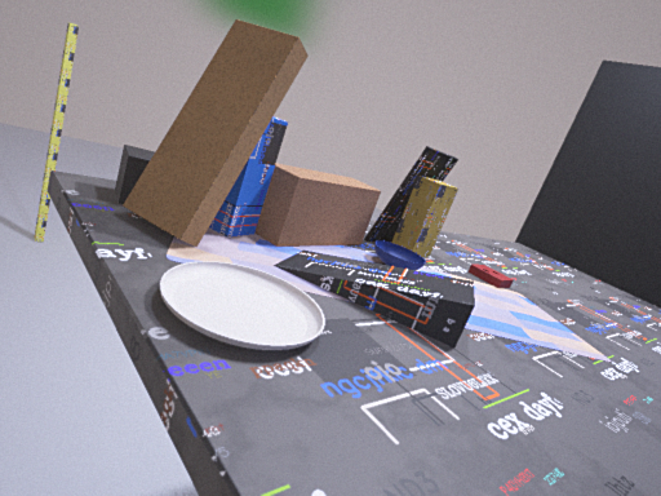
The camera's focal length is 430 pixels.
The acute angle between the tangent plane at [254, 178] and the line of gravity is 0°.
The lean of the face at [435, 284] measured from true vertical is 77°.
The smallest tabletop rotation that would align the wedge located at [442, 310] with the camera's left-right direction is 18°.
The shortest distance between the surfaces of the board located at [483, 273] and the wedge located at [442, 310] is 25 centimetres.
